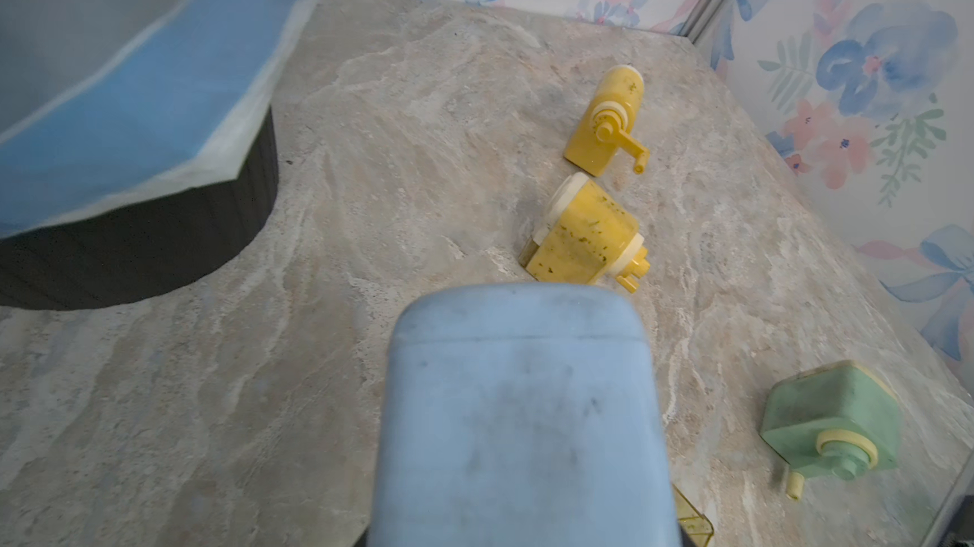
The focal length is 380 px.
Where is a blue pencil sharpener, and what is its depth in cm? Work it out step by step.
Location: (519, 445)
Edges: (378, 452), (666, 452)
Size in pixels = 666 - 378 = 288 px
Real size: about 5.1 cm
Depth = focal length * real size / size in pixels = 380 * 5.1 / 288 = 6.7 cm
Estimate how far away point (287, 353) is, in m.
0.233
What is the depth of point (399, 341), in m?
0.075
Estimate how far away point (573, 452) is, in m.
0.065
